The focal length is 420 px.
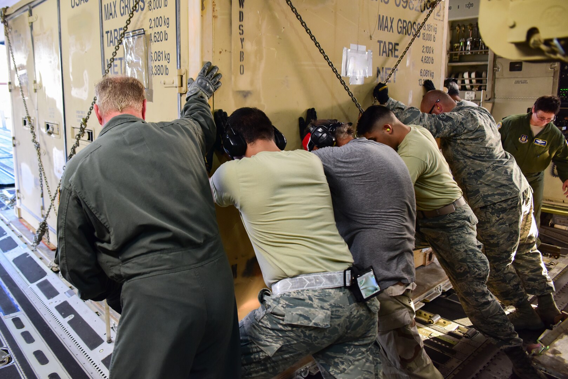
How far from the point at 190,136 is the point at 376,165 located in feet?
3.30

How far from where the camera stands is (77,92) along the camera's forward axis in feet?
12.9

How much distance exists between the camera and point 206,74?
2531 mm

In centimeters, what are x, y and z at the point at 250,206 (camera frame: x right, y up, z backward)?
(-17, -8, -207)

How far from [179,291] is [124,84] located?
1.09 m

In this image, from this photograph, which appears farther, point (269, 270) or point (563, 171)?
point (563, 171)

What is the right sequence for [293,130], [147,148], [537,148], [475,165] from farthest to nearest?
[537,148], [475,165], [293,130], [147,148]

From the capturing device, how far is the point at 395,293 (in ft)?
7.91

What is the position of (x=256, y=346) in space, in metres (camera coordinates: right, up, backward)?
(-0.14, -0.79, -2.14)

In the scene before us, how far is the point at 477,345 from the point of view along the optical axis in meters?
3.62

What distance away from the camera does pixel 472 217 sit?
10.6 ft

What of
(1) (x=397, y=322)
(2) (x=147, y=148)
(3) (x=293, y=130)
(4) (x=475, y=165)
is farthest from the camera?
(4) (x=475, y=165)

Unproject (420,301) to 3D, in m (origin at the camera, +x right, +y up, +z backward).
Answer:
(1.33, -1.09, -4.13)

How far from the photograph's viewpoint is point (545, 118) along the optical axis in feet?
16.8

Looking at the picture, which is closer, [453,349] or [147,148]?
[147,148]

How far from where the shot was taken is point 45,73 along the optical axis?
454 centimetres

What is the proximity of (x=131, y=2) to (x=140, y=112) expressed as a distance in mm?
1324

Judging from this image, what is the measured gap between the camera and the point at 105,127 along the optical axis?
81.1 inches

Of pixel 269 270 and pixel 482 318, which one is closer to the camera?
pixel 269 270

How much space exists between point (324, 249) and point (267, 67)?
142 centimetres

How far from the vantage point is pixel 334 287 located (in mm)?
2021

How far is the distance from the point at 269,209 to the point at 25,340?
8.32 ft

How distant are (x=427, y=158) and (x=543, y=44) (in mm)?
1950
